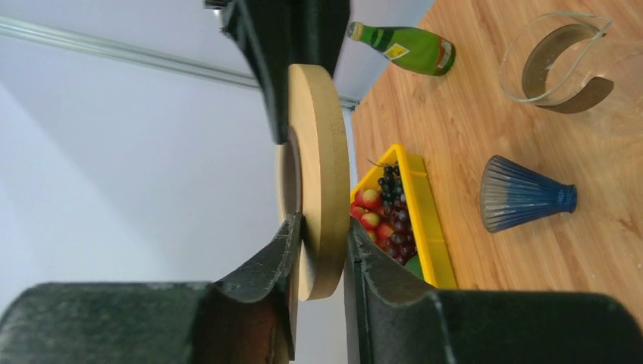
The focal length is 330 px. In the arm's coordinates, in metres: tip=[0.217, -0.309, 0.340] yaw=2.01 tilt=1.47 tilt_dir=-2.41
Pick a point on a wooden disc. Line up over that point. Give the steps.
Wooden disc: pixel (313, 187)
Spot straight below the gripper: right of the image
Error right in the image ≈ 0.024 m (measured parallel to the ground, though from here the point appears left of the landing spot)
Error up in the image ≈ 0.006 m
Image right, in the arm's axes = (cos(yaw), sin(yaw)) = (cos(2.01), sin(2.01)) = (-0.425, 0.905)
Image up, in the arm's axes = (-sin(yaw), cos(yaw)) = (-0.905, -0.425)
Move = error right × image right + error up × image up = 0.024 × (-0.425, 0.905) + 0.006 × (-0.905, -0.425) = (-0.016, 0.019) m
Target = tip + move = (0.217, -0.309) + (-0.016, 0.019) = (0.201, -0.290) m
Length of the move = √((-0.016)² + 0.019²) = 0.025 m
Already lined up (within 0.02 m)? 0.025 ≥ 0.02, so no
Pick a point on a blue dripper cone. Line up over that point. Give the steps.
Blue dripper cone: pixel (523, 196)
Spot straight below the gripper: right of the image
Error right in the image ≈ -0.109 m
Error up in the image ≈ 0.081 m
Image right, in the arm's axes = (cos(yaw), sin(yaw)) = (cos(2.01), sin(2.01)) = (-0.425, 0.905)
Image up, in the arm's axes = (-sin(yaw), cos(yaw)) = (-0.905, -0.425)
Move = error right × image right + error up × image up = -0.109 × (-0.425, 0.905) + 0.081 × (-0.905, -0.425) = (-0.027, -0.133) m
Target = tip + move = (0.217, -0.309) + (-0.027, -0.133) = (0.190, -0.442) m
Length of the move = √((-0.027)² + (-0.133)²) = 0.136 m
Already lined up (within 0.02 m)? 0.136 ≥ 0.02, so no
